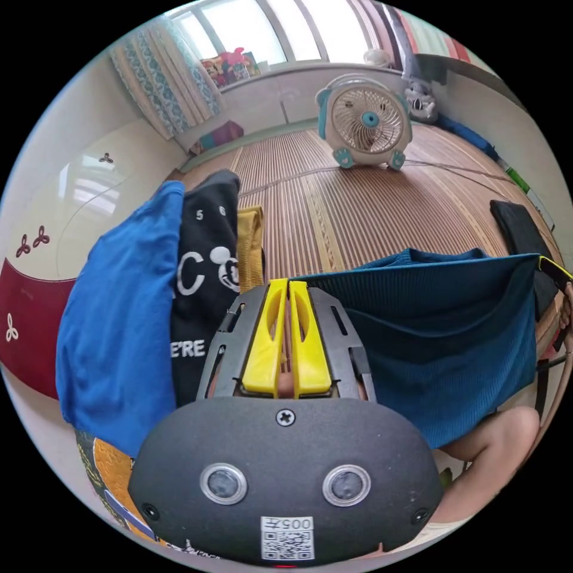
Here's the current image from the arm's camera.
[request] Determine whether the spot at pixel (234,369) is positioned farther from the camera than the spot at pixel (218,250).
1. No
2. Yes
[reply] 1. No
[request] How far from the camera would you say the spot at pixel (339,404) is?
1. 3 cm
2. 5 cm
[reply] 2. 5 cm
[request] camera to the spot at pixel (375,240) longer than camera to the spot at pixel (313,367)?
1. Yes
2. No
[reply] 1. Yes
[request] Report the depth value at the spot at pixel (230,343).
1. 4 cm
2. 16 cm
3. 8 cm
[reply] 3. 8 cm
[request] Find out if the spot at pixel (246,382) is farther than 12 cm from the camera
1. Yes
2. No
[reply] 2. No
